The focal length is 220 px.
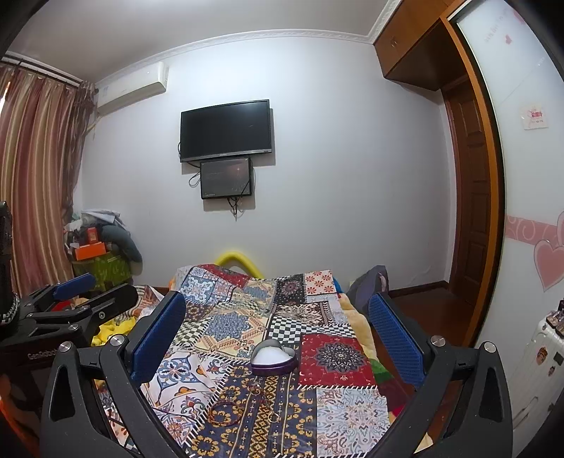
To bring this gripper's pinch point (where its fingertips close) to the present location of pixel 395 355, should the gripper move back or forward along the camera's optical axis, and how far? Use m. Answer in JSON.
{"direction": "back", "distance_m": 0.049}

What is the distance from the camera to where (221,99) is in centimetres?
151.1

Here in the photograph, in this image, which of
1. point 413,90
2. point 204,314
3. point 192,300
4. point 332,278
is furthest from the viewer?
point 413,90

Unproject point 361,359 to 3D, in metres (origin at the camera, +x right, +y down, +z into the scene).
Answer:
(0.193, 0.283, 0.399)

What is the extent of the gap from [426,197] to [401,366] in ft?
6.683

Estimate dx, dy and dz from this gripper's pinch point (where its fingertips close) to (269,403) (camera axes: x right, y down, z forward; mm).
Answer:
(-11, 268, 172)

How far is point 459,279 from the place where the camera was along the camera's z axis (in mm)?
1472

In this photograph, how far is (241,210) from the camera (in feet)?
5.427

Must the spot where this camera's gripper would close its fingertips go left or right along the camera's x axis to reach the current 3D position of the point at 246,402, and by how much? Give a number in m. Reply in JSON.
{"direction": "left", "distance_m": 0.052}

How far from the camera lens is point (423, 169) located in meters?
1.553

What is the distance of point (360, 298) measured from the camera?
57.54 inches

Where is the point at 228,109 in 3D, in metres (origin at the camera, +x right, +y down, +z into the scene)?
(-0.359, -0.955, 1.464)

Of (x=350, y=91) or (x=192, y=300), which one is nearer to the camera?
(x=192, y=300)

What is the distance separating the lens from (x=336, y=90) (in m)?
1.474

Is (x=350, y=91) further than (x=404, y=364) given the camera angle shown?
Yes

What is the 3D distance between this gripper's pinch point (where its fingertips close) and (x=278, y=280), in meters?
0.986

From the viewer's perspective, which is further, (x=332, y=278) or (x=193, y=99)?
(x=193, y=99)

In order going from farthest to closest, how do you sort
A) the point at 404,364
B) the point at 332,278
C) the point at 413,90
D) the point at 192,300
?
the point at 413,90
the point at 332,278
the point at 192,300
the point at 404,364

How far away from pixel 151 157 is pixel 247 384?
6.129ft

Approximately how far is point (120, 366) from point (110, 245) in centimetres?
191.0

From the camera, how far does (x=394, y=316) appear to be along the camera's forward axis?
8.9cm

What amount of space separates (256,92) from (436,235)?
204.1 centimetres

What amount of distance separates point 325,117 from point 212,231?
4.208ft

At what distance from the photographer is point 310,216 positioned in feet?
5.400

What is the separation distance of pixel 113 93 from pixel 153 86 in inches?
20.35

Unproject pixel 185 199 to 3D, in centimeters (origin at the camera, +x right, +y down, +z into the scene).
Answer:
(-72.2, -27.1, 165.0)

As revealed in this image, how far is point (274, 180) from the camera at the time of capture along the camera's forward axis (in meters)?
1.611
